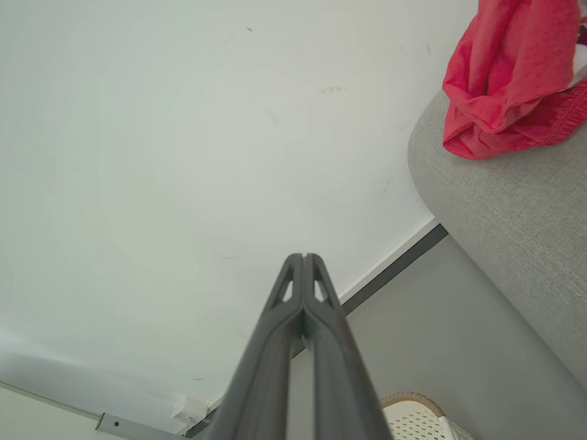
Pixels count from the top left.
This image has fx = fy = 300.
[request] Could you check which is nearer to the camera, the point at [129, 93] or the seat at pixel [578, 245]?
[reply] seat at pixel [578, 245]
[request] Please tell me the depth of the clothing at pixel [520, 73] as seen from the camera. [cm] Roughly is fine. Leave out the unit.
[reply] 17
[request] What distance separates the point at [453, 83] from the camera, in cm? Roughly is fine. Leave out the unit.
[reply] 26
